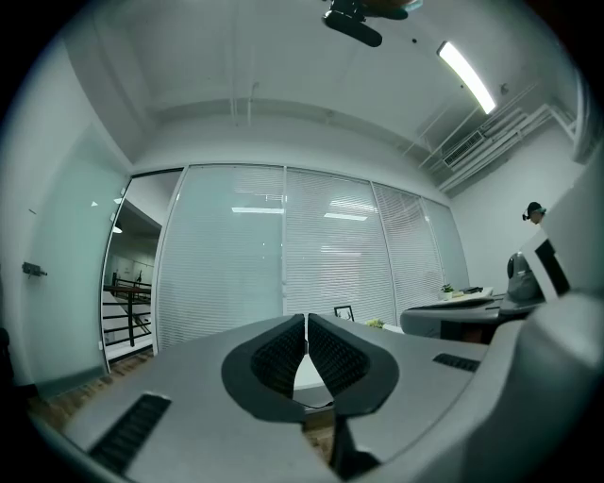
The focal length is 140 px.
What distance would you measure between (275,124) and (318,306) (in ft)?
8.05

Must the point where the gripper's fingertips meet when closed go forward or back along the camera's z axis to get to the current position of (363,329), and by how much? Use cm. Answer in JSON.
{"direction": "back", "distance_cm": 3.4}

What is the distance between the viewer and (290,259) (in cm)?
121.6

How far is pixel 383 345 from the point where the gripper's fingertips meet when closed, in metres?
0.06

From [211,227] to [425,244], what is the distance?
8.426 feet

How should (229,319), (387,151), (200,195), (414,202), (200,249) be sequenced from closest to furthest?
1. (229,319)
2. (200,249)
3. (200,195)
4. (414,202)
5. (387,151)

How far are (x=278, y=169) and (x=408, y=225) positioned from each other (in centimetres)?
179.4

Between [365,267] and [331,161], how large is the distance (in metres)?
1.38

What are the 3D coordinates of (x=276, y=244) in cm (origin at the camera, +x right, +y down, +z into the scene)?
(-23.0, 1.8, 123.5)

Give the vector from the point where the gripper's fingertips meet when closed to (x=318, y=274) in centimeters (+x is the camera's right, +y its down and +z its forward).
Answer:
(12.6, 22.9, 111.5)

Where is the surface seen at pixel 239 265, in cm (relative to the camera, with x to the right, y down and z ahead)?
(-53.0, 18.9, 111.8)

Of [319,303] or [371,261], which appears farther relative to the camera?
[371,261]

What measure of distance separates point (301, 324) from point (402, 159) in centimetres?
324.9

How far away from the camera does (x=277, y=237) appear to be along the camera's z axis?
1.26 metres

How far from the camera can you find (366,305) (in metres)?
1.22

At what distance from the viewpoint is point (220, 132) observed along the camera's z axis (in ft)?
5.06

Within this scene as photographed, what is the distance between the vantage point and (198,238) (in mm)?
1110

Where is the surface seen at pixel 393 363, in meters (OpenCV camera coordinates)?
(0.037, 0.050, 0.043)

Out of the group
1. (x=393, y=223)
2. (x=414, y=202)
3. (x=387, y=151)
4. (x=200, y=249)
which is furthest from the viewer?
(x=387, y=151)

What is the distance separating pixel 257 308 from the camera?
1041 mm

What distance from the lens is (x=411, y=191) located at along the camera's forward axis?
1867 millimetres

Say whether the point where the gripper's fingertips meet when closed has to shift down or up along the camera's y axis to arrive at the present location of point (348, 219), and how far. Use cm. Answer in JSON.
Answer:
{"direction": "up", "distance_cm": 30.5}

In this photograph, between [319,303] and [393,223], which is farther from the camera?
[393,223]

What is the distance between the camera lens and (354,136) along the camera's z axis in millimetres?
2045

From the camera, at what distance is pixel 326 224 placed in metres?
1.40

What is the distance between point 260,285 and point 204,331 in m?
0.61

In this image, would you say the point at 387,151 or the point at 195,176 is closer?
the point at 195,176
